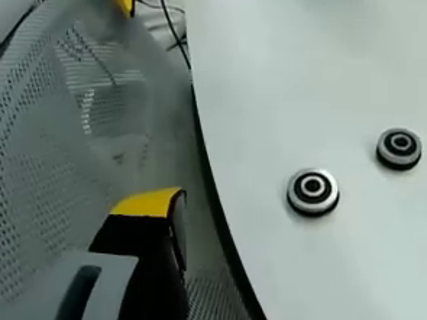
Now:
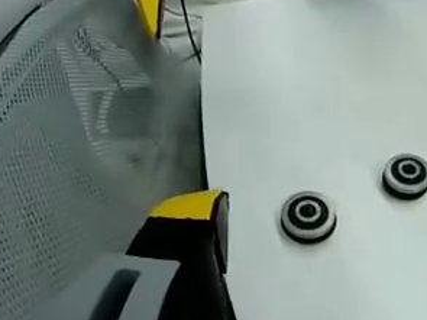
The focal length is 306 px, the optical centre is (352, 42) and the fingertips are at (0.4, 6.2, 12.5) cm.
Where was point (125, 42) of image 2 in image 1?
[116, 38]
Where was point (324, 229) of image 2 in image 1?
[328, 202]
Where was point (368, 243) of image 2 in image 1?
[365, 215]
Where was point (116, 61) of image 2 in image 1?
[110, 57]
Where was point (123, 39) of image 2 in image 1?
[114, 36]
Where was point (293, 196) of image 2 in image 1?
[297, 172]
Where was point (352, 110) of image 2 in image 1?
[340, 91]
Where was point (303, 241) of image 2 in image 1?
[308, 214]
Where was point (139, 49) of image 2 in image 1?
[129, 45]
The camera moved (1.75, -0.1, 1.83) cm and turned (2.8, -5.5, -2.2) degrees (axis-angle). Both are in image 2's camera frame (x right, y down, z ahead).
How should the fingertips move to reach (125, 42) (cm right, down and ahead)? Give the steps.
Same point in image 1: (116, 38)
Lens distortion: large, but it has little effect on this depth
Corrected for the turn = (116, 38) rotated by (-2.8, 5.5, 2.2) degrees = (160, 45)
Shift in x = 160 - 125 = 35 px
Pixels from centre = 160 - 352 = -192 px
Depth = (focal length * move right - pixels from centre * move ahead) / shift = (306 * 1.75 - (-192) * 1.83) / 35 = (535.5 - (-351.36)) / 35 = 886.86 / 35 = 25.3 cm
Right of the camera: about -23.5 cm
Down from the camera: about 0.0 cm
From the fingertips = (right, down, depth) - fingertips = (-23.5, 0.0, 25.3) - (0.4, 6.2, 12.5) = (-23.9, -6.2, 12.8) cm
Is that point where the fingertips would close? no
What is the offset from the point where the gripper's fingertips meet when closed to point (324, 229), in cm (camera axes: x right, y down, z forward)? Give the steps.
Same point in image 1: (328, 202)
Lens distortion: large, but it has little effect on this depth
Corrected for the turn = (328, 202) rotated by (-2.8, 5.5, 2.2) degrees = (351, 220)
Shift in x = 351 - 324 = 27 px
Pixels from centre = 351 - 352 = -1 px
Depth = (focal length * move right - pixels from centre * move ahead) / shift = (306 * 1.75 - (-1) * 1.83) / 27 = (535.5 - (-1.83)) / 27 = 537.33 / 27 = 19.9 cm
Right of the camera: about -2.1 cm
Down from the camera: about 14.0 cm
From the fingertips = (right, down, depth) - fingertips = (-2.1, 14.0, 19.9) - (0.4, 6.2, 12.5) = (-2.5, 7.8, 7.4) cm
Is that point where the fingertips would close? no
